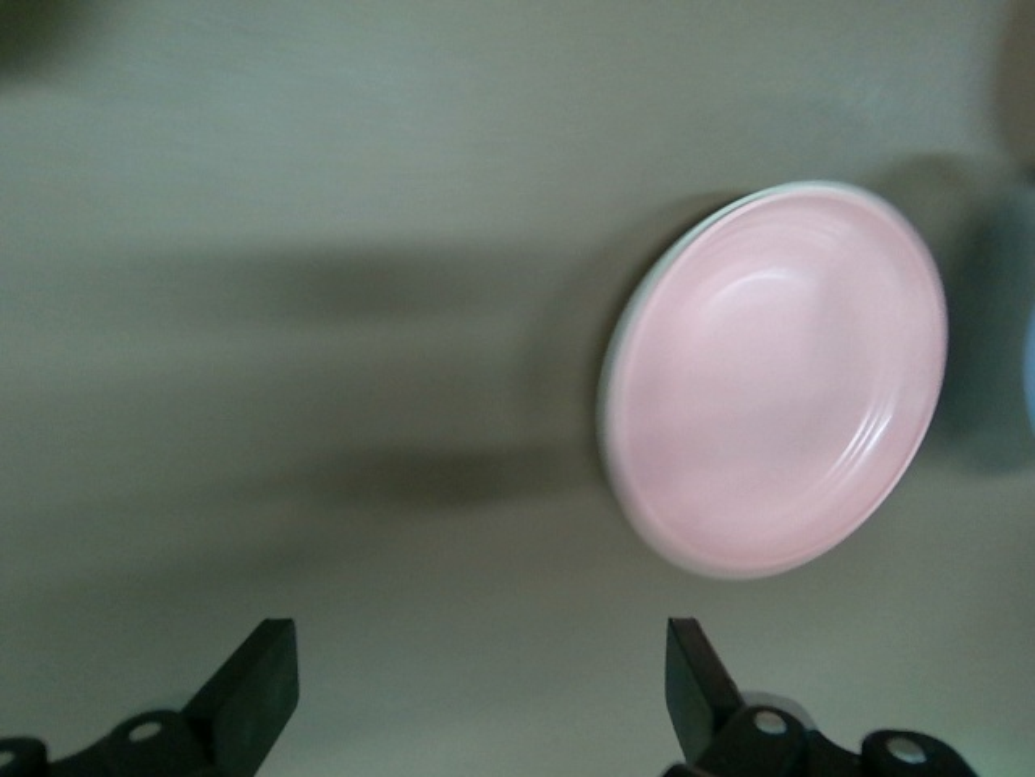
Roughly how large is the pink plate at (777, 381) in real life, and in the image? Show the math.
True size ≈ 20.0 cm
Opposite edges: (630, 522), (918, 234)
Size in pixels = √((918 − 630)² + (522 − 234)²) = 407 px
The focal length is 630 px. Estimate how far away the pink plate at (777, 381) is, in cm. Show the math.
Distance = focal length × true size / size in pixels = 630 × 20.0 / 407 = 31.0 cm
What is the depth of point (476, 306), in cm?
28.5
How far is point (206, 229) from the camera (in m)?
0.246
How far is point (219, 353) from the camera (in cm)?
26.2
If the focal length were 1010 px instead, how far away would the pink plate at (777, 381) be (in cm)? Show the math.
Distance = focal length × true size / size in pixels = 1010 × 20.0 / 407 = 49.6 cm
